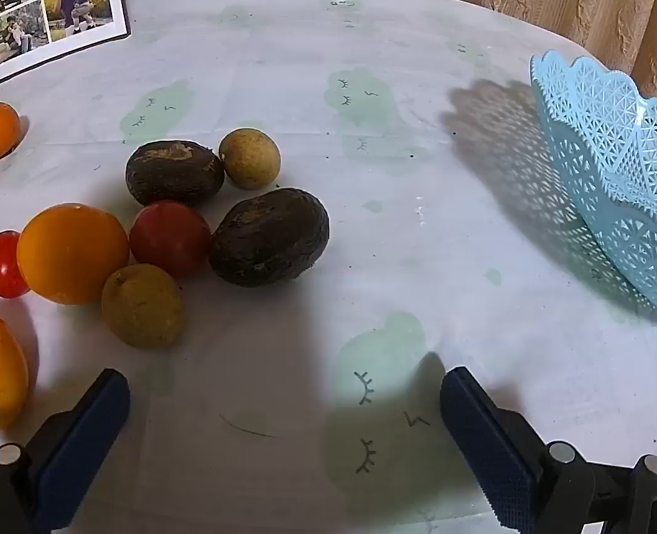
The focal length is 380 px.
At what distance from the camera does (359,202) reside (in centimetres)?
16.1

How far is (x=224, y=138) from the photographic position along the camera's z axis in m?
0.153

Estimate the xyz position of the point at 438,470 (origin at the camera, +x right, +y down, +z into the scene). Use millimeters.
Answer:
(35, 60, 100)

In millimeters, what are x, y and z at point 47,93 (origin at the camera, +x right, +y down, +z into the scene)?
(-218, -141, 220)

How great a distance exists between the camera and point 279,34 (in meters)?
0.277

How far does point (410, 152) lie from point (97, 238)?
14.9 cm

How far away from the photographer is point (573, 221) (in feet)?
0.559

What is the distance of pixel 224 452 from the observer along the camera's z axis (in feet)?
0.324

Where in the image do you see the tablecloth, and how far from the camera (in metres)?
(410,244), 0.149 metres

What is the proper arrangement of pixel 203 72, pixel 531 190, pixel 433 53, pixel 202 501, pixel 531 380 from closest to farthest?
pixel 202 501
pixel 531 380
pixel 531 190
pixel 203 72
pixel 433 53

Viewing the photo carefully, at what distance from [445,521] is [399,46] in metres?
0.318

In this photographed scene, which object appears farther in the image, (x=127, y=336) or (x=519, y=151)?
(x=519, y=151)

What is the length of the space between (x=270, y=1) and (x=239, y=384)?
388mm

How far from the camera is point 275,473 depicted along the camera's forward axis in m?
0.097

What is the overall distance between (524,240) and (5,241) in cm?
21.9

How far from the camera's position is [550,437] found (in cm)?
10.6

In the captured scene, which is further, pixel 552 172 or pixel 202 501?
pixel 552 172

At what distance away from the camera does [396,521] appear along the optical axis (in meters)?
0.090
